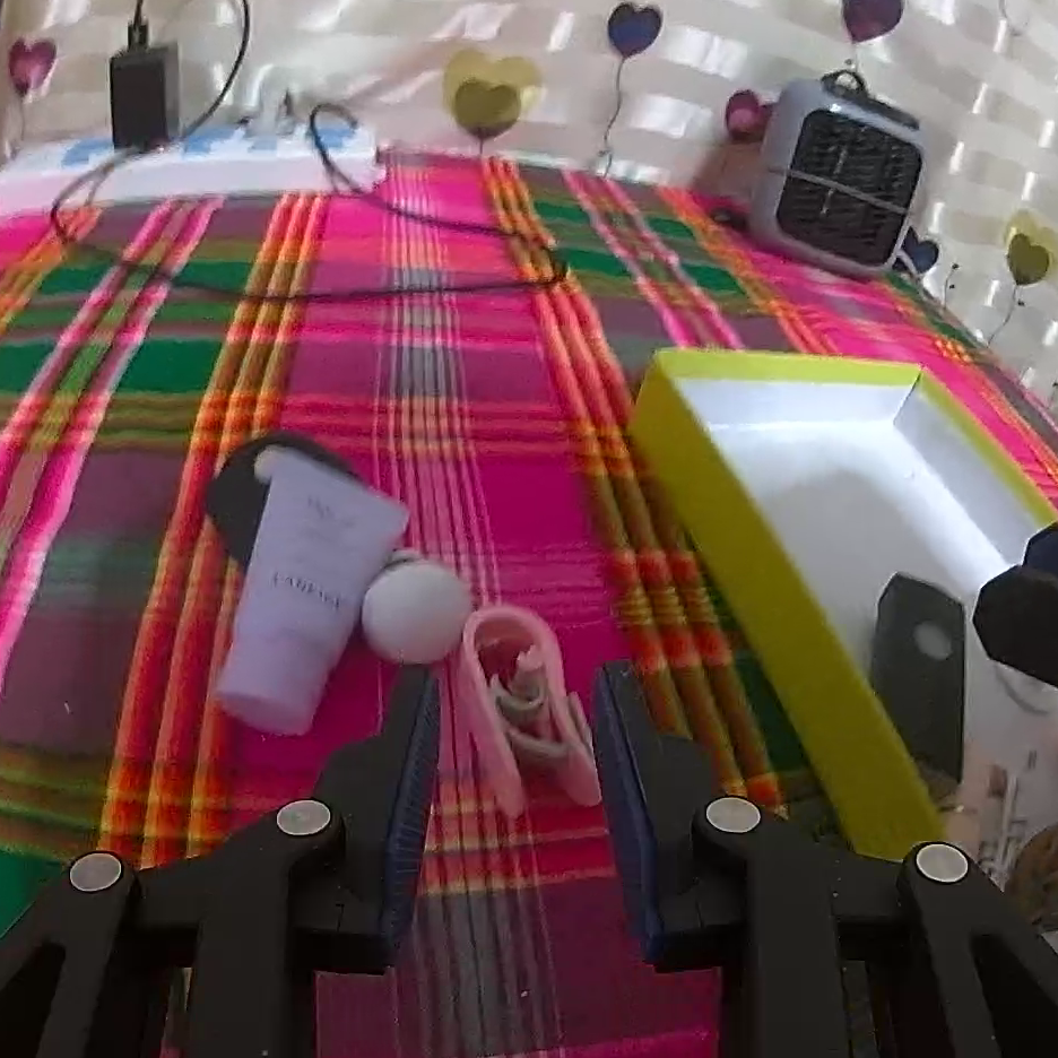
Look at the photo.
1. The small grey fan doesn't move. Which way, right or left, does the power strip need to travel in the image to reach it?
Right.
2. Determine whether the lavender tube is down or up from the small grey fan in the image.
Down.
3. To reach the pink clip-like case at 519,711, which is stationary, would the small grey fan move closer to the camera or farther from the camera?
Closer.
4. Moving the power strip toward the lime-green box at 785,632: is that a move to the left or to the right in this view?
Right.
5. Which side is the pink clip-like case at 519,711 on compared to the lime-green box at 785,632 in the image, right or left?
Left.
